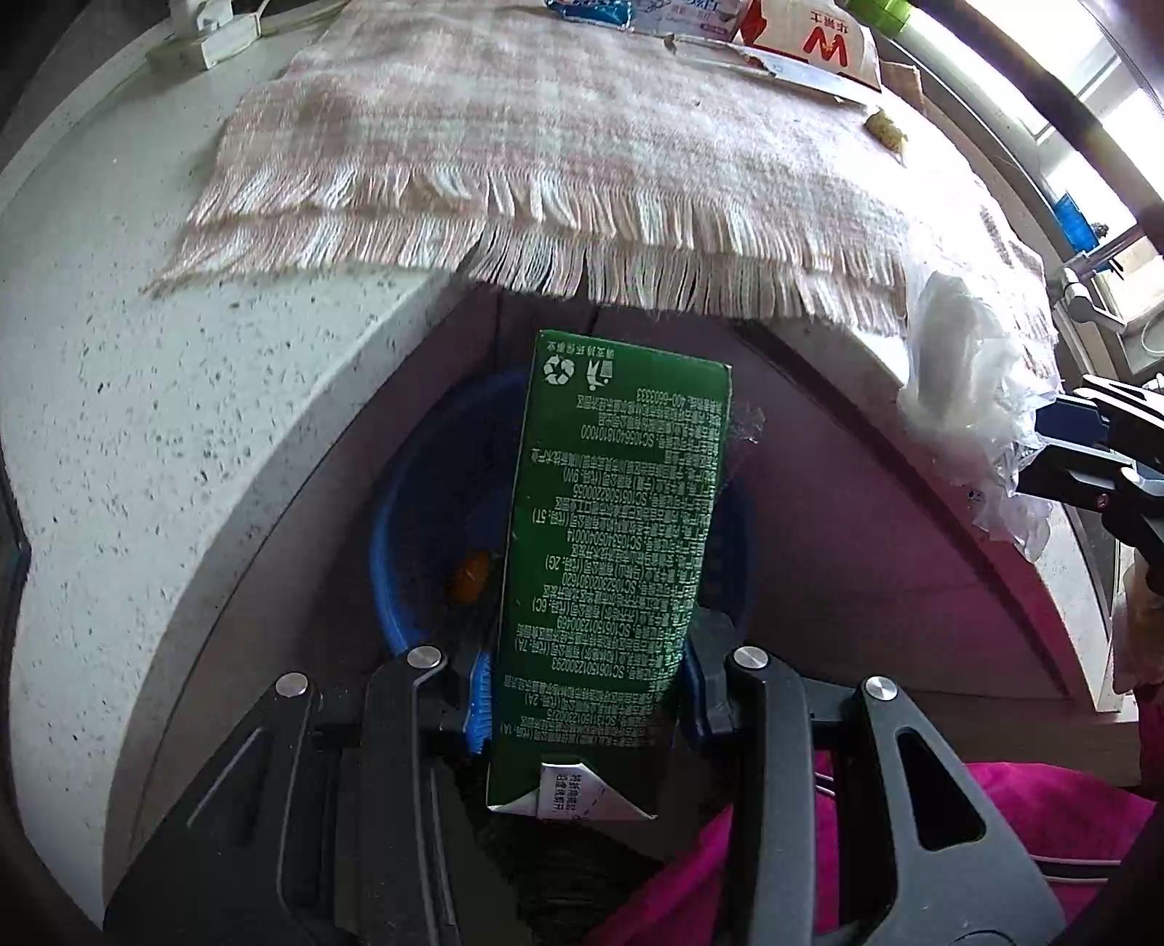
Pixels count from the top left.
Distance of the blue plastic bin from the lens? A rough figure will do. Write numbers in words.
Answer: two hundred eighty-four millimetres
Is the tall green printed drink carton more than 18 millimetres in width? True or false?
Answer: true
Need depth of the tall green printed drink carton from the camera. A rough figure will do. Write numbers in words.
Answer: eighty-one millimetres
